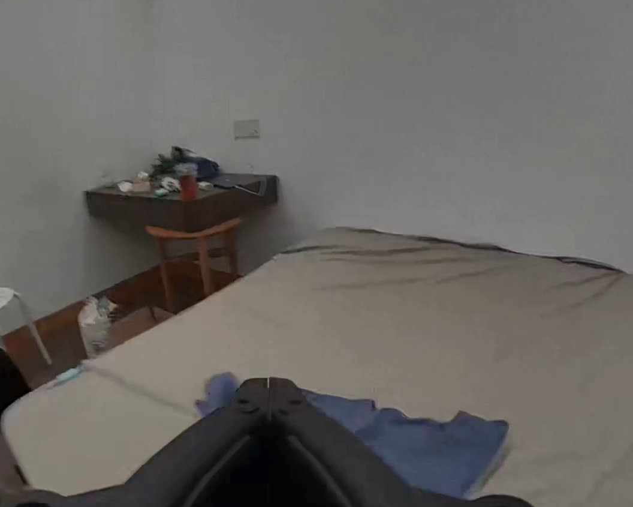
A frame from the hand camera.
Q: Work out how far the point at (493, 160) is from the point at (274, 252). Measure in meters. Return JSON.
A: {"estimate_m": 1.19}
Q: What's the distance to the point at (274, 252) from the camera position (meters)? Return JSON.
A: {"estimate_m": 1.86}
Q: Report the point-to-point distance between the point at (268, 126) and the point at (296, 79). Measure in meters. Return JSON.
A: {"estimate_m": 0.28}
